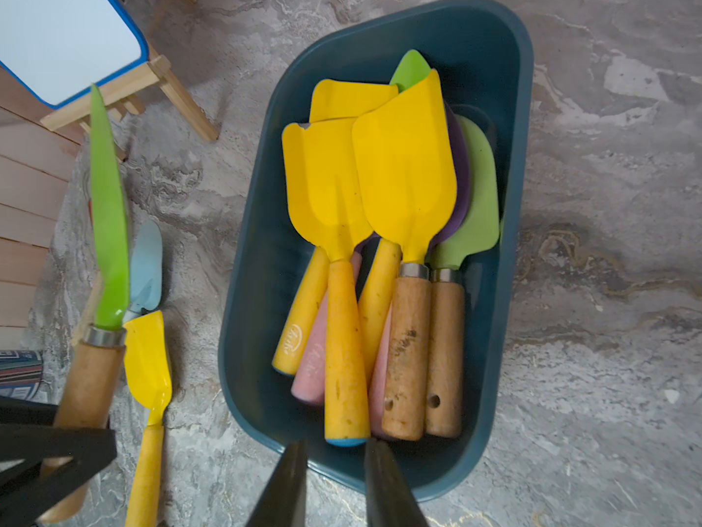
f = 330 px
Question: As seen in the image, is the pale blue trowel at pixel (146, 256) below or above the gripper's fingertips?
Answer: above

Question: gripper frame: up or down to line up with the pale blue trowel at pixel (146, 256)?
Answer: down

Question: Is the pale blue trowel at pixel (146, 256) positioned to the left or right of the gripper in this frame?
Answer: left

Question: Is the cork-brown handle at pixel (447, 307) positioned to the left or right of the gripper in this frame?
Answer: right

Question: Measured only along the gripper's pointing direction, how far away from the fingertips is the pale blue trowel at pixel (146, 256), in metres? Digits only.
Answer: 0.269

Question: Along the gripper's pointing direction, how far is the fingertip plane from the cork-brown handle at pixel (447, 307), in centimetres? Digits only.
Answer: 9.8

